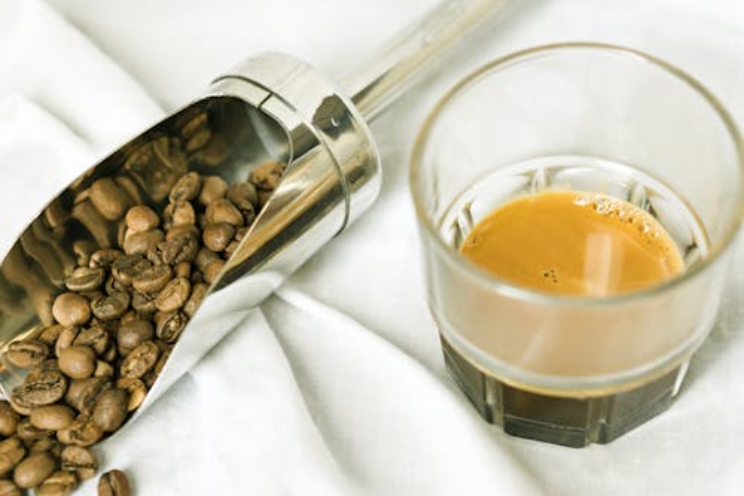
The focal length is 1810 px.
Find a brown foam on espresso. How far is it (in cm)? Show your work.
Position in the image: (573, 245)
Edge pixels: (466, 239), (680, 256)
Span in pixels = sqrt((680 - 466)^2 + (256 - 239)^2) = 215 px
True span ≈ 4.5 cm
Distance from the camera = focal length * true span / span in pixels = 1810 * 4.5 / 215 = 37.9 cm
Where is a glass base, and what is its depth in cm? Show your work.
Position in the image: (561, 410)
Edge pixels: (466, 395), (662, 410)
Span in pixels = sqrt((662 - 466)^2 + (410 - 395)^2) = 197 px
True span ≈ 4.1 cm
Distance from the camera = focal length * true span / span in pixels = 1810 * 4.1 / 197 = 37.7 cm
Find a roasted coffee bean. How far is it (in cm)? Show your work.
Position in the image: (42, 388)
Edge pixels: (14, 395), (66, 380)
Span in pixels = sqrt((66 - 14)^2 + (395 - 380)^2) = 54 px
True span ≈ 1.2 cm
Distance from the camera = focal length * true span / span in pixels = 1810 * 1.2 / 54 = 40.2 cm
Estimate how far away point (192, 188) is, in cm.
42.8
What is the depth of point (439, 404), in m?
0.394
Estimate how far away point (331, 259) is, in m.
0.430
